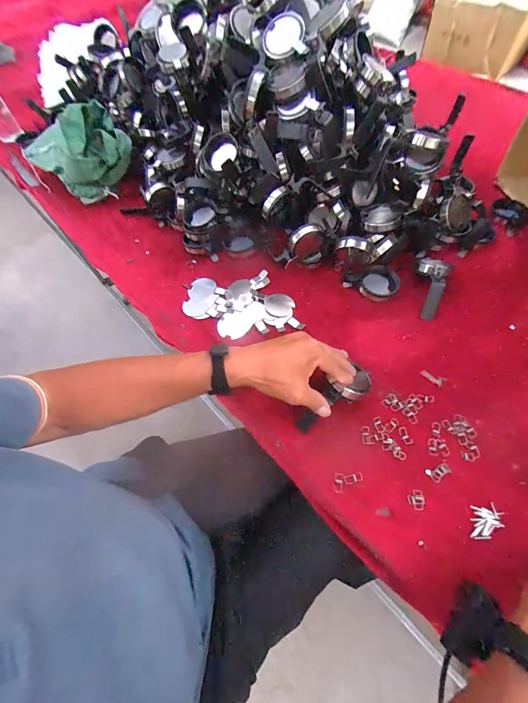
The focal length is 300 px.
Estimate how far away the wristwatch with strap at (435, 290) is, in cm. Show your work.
Endpoints: (442, 260), (422, 320)
Physical size: about 10.7 cm
Size in pixels = sqrt((442 - 422)^2 + (320 - 260)^2) = 63 px
Distance from the camera = focal length * physical size / size in pixels = 300 * 10.7 / 63 = 51.0 cm
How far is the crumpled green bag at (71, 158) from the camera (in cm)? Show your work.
Endpoints: (45, 128), (113, 192)
Physical size: about 20.6 cm
Size in pixels = sqrt((113 - 45)^2 + (192 - 128)^2) = 93 px
Distance from the camera = focal length * physical size / size in pixels = 300 * 20.6 / 93 = 66.5 cm
